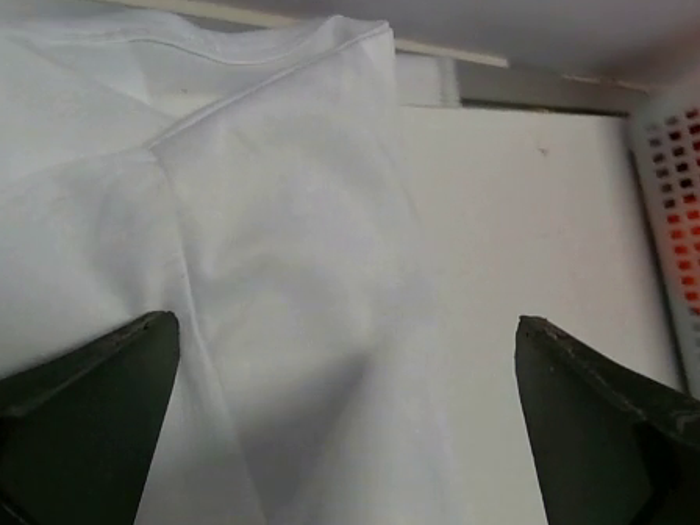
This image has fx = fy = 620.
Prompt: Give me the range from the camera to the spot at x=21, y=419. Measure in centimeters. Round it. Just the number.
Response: 9

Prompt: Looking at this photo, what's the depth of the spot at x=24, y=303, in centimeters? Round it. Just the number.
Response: 13

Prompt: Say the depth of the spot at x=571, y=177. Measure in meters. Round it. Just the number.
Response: 0.33

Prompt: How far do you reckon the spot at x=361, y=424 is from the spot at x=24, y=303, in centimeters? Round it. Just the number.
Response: 10

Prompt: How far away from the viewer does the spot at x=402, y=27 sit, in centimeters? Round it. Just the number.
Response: 25

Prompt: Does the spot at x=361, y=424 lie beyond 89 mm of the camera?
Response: Yes

